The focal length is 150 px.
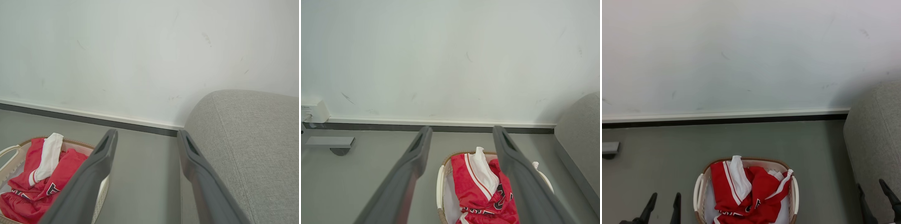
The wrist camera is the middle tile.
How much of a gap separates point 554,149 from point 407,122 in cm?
71.5

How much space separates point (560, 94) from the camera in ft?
2.15

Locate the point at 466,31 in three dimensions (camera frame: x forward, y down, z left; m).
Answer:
(0.507, -0.265, -0.054)

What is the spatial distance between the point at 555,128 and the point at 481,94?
0.37m

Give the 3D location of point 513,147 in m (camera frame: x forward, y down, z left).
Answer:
(0.083, 0.020, -0.036)

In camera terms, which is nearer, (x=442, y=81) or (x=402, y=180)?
(x=402, y=180)

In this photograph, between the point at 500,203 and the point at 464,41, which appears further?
the point at 464,41

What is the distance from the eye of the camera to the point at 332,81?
0.59 meters

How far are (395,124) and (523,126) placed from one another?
62.7 centimetres

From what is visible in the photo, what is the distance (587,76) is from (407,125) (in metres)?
0.82

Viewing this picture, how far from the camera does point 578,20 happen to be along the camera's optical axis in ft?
1.59

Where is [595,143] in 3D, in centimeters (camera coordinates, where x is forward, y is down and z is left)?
(44.5, 10.1, -46.4)

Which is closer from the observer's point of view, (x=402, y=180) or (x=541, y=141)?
(x=402, y=180)

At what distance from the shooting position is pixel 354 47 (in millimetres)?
527

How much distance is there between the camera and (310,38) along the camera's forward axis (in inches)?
19.84

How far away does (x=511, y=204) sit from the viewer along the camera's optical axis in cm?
36.7

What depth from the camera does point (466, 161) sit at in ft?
1.47

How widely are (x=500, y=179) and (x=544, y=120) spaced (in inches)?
20.01

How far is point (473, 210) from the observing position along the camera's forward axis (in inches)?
13.98

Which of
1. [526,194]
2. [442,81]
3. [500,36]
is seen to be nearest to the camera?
[526,194]

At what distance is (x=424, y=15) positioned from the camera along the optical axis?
18.82 inches

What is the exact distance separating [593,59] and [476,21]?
19.44 inches

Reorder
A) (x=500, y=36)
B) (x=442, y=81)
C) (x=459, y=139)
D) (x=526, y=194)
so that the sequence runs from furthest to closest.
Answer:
1. (x=459, y=139)
2. (x=442, y=81)
3. (x=500, y=36)
4. (x=526, y=194)
